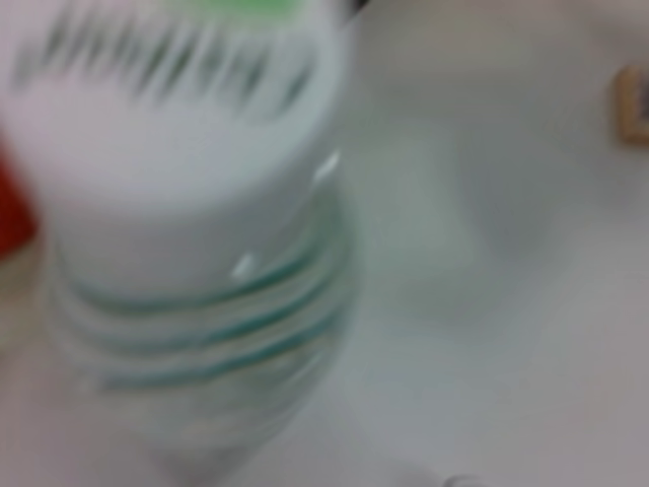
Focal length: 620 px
distance from the spot at [559, 440] to the eraser at pixel [634, 101] is roughly 5.7 inches
From the viewpoint of this photo, the eraser at pixel [634, 101] is 10.4 inches away.
The distance between the lens and the spot at [559, 440] is 8.9 inches.
The scene depth at the spot at [521, 453] is 8.8 inches.
The distance between the lens and the spot at [518, 328] is 9.4 inches.
The range from the camera to the spot at [331, 159] is 9.8 inches.
Along the camera's viewing axis, the spot at [130, 413] is 8.4 inches out.
A string stretched from the spot at [331, 159] to the spot at [365, 328] would measure 2.7 inches.
